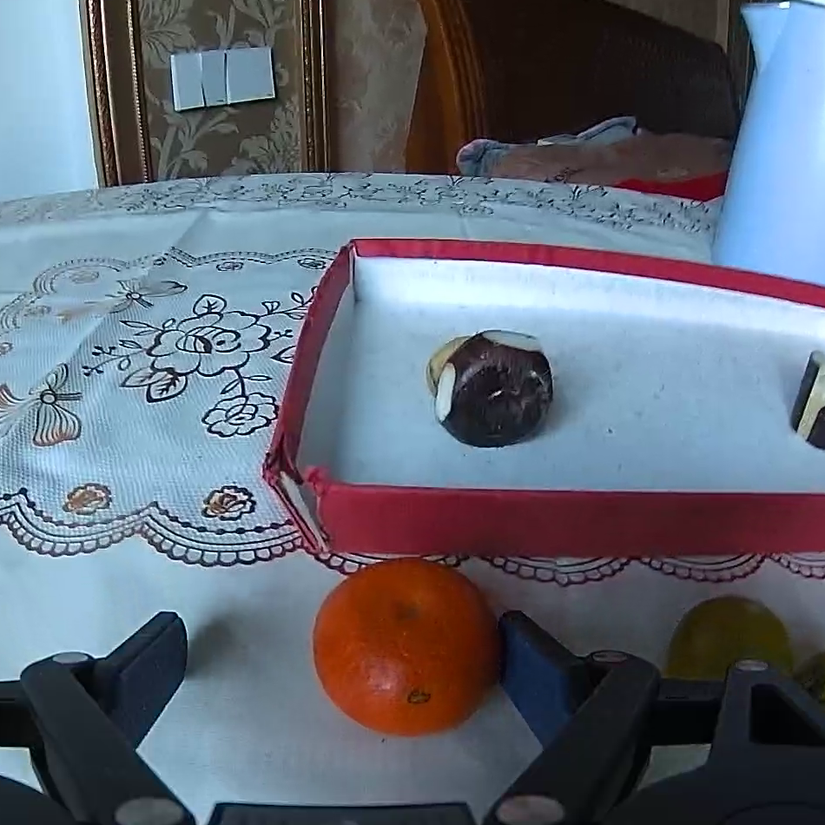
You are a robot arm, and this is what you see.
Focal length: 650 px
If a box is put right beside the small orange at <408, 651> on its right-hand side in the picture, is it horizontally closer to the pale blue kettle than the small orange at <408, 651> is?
yes

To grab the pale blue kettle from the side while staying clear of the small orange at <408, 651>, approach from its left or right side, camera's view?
right

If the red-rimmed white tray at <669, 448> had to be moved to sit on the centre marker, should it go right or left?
left

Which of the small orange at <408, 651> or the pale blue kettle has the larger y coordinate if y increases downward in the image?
the small orange

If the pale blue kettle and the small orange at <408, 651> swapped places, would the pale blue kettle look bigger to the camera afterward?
yes

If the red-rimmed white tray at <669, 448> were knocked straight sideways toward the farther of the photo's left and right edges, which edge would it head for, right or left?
left

